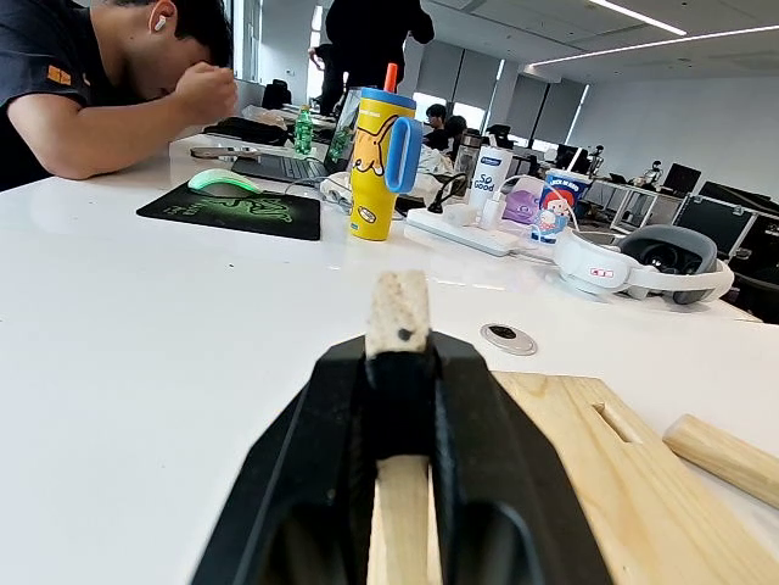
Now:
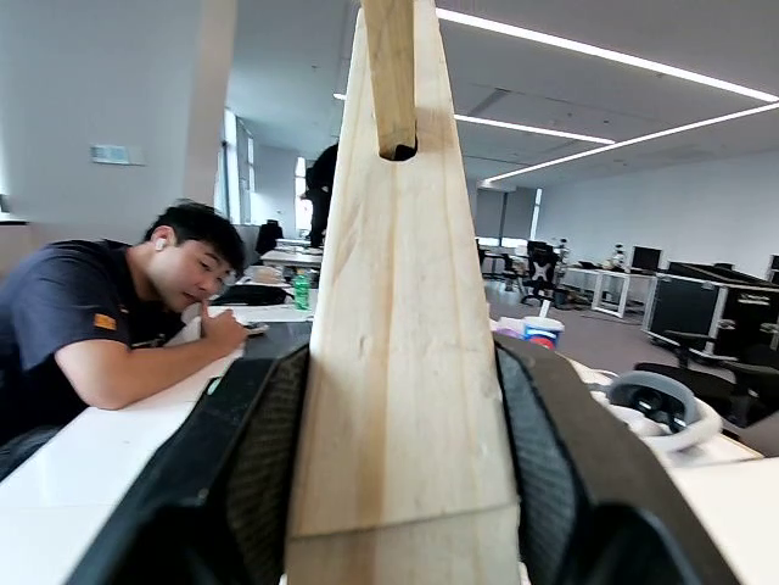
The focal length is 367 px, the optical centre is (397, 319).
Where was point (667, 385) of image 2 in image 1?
[688, 239]
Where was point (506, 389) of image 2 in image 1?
on the gripper
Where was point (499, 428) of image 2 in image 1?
moved
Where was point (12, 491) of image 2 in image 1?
out of view
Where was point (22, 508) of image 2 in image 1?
out of view
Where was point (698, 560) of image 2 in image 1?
on the gripper
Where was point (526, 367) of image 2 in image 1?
on the gripper
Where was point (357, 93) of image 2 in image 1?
out of view
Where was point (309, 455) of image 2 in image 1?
out of view
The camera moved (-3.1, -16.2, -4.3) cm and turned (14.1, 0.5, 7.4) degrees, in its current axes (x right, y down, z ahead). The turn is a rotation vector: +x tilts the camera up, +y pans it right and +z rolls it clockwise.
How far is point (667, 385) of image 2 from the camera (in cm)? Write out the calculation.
In image 1: (688, 239)
Lens distortion: small
Corrected for the turn = (688, 239) rotated by (-14.1, -0.5, -7.4) degrees = (667, 296)
Shift in y = 296 - 385 = -89 px
Pixels from centre = 296 - 319 = -23 px
Depth = (focal length · move down - pixels from centre · move ahead) / shift = (367 · (-16.2) - (-23) · (-4.3)) / (-89) = (-5945.4 - 98.9) / (-89) = -6044.3 / (-89) = 67.9 cm
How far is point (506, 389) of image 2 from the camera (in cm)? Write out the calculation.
In image 1: it moves with the camera, so can't triangulate
Estimated depth ≈ 7.4 cm
